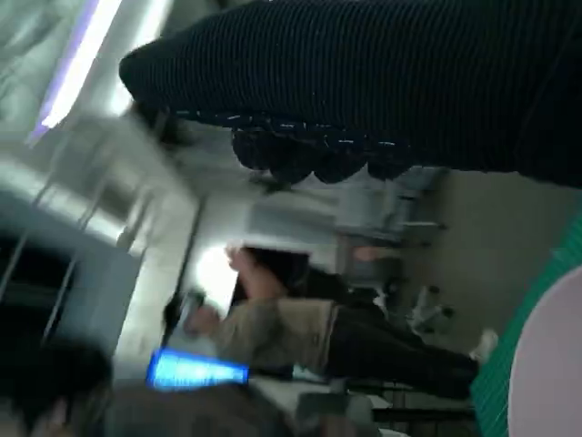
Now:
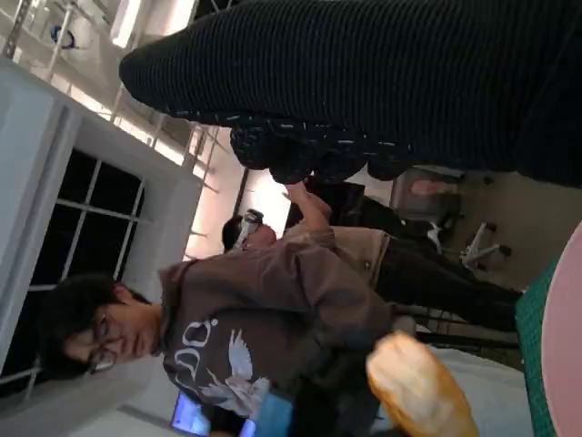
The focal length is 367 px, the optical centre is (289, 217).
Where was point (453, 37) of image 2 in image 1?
on the gripper
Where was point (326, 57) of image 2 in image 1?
moved
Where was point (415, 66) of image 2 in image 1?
on the gripper
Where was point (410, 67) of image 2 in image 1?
on the gripper
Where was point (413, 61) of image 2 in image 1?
on the gripper
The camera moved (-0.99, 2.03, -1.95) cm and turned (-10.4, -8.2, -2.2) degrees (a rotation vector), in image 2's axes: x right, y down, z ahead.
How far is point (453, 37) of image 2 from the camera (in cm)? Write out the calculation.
Match in image 1: it moves with the camera, so can't triangulate
Estimated depth: about 6.8 cm
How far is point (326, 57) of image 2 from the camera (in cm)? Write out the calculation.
Match in image 1: it moved, so can't triangulate
Estimated depth: about 7.6 cm
